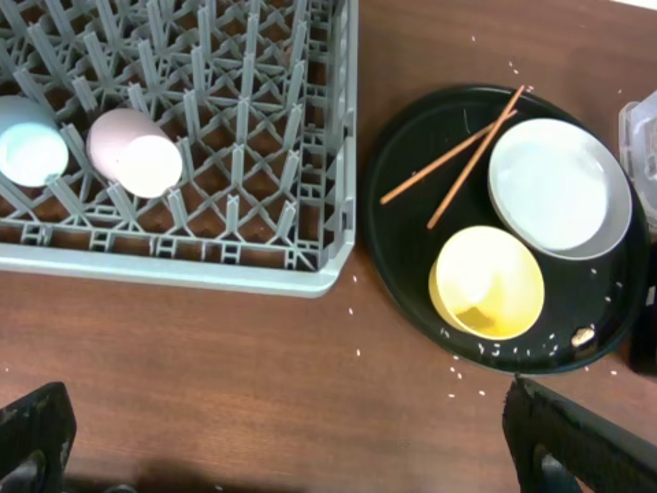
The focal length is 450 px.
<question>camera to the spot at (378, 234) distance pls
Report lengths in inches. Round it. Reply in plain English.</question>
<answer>20 in, roughly.</answer>
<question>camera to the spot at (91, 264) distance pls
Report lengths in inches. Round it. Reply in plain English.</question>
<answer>16 in, roughly.</answer>
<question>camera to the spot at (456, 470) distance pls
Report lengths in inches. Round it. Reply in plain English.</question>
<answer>18 in, roughly.</answer>
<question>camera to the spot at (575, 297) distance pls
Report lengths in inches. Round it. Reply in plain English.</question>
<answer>22 in, roughly.</answer>
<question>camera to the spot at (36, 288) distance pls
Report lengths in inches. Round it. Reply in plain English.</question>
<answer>17 in, roughly.</answer>
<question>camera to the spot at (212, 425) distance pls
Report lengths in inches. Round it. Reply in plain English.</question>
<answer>17 in, roughly.</answer>
